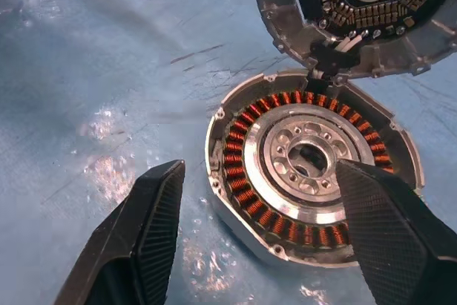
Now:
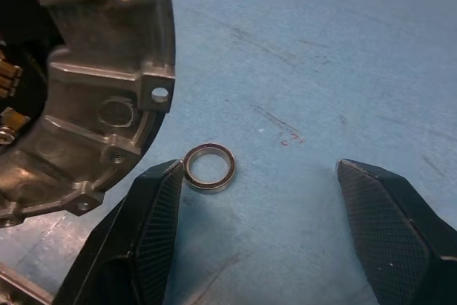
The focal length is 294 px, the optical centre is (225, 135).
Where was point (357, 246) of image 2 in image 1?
on the gripper
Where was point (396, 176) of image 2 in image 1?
on the gripper
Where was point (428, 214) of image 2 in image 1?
on the gripper
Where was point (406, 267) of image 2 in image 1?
on the gripper
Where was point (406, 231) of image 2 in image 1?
on the gripper
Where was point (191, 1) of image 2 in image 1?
out of view
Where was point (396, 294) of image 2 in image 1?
on the gripper
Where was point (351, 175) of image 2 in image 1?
on the gripper
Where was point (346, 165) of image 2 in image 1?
on the gripper
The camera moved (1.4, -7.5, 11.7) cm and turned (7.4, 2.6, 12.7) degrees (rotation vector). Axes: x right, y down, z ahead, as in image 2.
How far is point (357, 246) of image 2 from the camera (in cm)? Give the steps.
In image 1: it moves with the camera, so can't triangulate
Depth by eye: about 9.1 cm
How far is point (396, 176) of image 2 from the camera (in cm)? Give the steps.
In image 1: it moves with the camera, so can't triangulate
Depth by eye: about 8.1 cm
